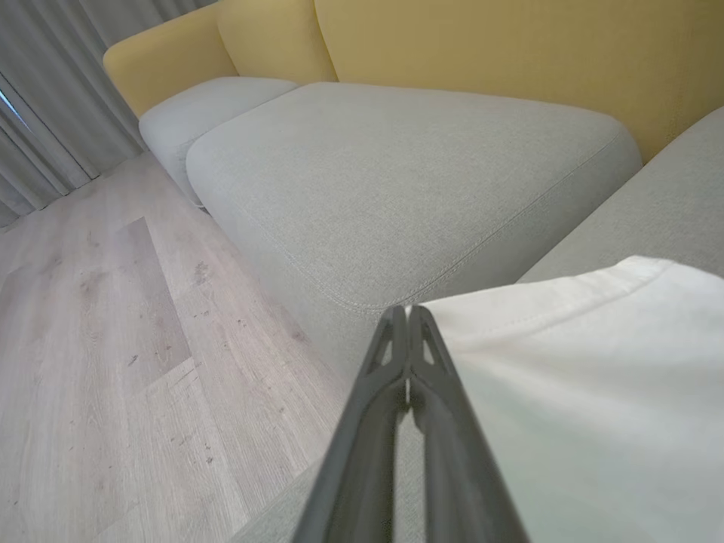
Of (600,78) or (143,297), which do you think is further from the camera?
(143,297)

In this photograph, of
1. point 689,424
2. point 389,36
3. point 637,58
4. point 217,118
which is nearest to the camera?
point 689,424

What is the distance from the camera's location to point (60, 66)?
8.370ft

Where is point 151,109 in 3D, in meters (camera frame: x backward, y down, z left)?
(-1.963, -0.806, 1.040)

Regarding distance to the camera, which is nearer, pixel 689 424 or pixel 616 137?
pixel 689 424

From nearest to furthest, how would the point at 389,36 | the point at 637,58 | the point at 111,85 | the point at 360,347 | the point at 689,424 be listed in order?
the point at 689,424 < the point at 360,347 < the point at 637,58 < the point at 389,36 < the point at 111,85

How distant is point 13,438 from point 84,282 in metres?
0.719

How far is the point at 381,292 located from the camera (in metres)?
0.424

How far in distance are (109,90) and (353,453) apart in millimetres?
3424

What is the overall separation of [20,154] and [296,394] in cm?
298.2

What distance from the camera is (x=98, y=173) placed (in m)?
2.881

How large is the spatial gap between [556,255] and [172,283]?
50.34 inches

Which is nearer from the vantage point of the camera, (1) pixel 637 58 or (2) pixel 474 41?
(1) pixel 637 58

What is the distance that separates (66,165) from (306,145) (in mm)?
2818

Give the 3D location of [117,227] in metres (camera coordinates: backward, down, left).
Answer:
(-1.919, -0.213, 1.185)

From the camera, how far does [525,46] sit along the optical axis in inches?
25.88

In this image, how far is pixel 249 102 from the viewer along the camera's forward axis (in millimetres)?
1340

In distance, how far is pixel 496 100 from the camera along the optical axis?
2.294 feet

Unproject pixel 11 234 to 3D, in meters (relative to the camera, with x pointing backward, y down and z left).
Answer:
(-2.486, -0.233, 2.200)

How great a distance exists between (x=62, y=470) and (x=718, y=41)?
1469 mm

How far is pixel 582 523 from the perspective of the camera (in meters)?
0.169

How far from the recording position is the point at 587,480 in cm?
17.7

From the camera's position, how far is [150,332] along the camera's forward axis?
3.755 feet
